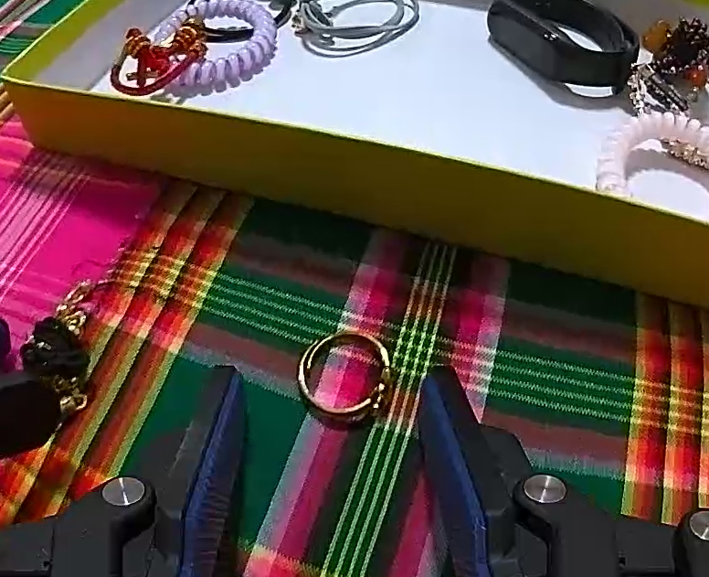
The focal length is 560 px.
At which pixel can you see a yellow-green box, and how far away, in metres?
(424, 176), 0.135 metres

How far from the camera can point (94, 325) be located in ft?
0.47

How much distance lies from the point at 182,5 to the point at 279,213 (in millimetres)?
160

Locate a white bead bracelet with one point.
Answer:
(676, 159)

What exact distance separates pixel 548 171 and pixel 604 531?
0.12m

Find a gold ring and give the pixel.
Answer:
(344, 372)

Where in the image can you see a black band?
(562, 31)

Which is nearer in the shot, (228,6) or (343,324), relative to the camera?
(343,324)

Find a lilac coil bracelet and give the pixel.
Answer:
(233, 46)

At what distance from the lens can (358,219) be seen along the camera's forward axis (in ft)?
0.52

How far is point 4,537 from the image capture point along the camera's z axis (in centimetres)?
6.8

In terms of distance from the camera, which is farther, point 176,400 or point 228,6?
point 228,6

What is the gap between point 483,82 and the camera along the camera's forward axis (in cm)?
19.5

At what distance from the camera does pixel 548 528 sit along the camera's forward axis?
74 mm

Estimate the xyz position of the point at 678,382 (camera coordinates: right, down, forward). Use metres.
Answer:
(0.084, 0.026, 0.127)

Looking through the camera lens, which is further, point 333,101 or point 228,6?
point 228,6

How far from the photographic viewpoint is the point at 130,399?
132 millimetres

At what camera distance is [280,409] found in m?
0.13

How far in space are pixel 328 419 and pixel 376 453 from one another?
1.4 cm

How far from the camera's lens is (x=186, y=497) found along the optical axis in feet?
0.26

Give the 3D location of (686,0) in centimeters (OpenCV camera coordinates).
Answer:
(15.0, -12.3, 19.4)

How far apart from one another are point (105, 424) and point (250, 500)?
0.04 m
